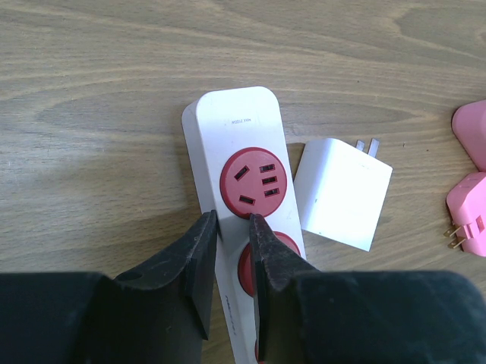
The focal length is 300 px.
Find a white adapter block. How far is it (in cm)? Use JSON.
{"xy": [342, 182], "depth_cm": 17.1}
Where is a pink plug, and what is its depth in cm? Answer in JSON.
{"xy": [466, 199], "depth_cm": 24.2}
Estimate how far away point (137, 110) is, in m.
0.154
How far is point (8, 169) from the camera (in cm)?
13.3
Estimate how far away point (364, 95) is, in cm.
21.4
